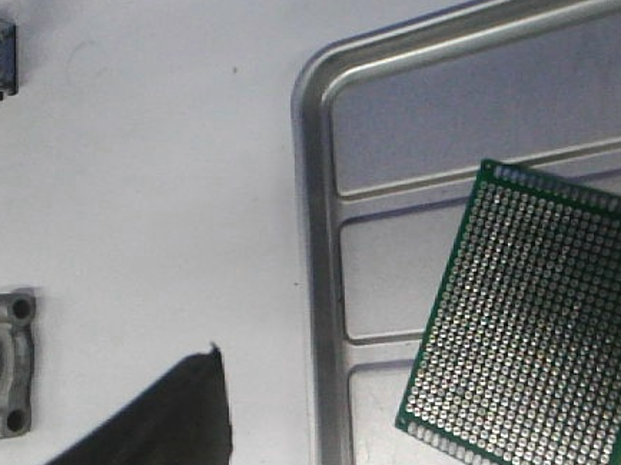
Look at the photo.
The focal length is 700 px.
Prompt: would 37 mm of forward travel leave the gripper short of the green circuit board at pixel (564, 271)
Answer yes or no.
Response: Yes.

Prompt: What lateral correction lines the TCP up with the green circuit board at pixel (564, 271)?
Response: Seen from the wrist camera, the green circuit board at pixel (564, 271) is offset from the fingertips by 0.036 m to the right.

